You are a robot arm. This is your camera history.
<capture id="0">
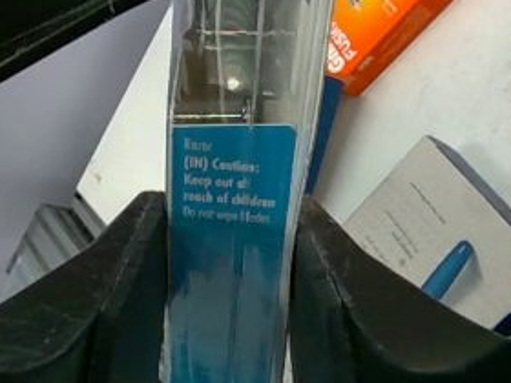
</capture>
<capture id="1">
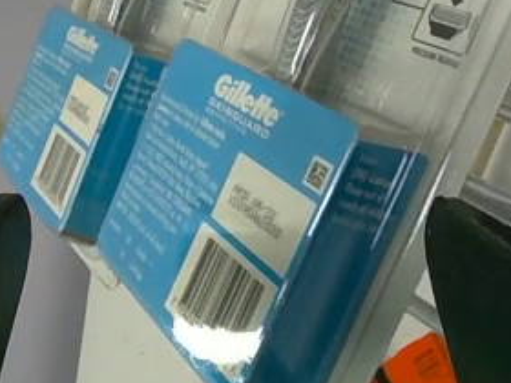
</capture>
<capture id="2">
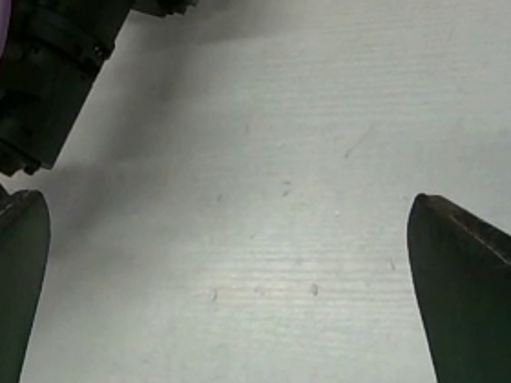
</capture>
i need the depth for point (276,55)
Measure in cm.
About 39.3 centimetres.
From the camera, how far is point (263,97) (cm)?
Around 38.9 centimetres.
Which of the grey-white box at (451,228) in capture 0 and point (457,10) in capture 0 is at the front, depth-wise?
Should be the grey-white box at (451,228) in capture 0.
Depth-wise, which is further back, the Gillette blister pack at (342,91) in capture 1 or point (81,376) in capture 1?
The farther one is point (81,376) in capture 1.
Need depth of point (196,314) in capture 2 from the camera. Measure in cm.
That's 37.4 centimetres.
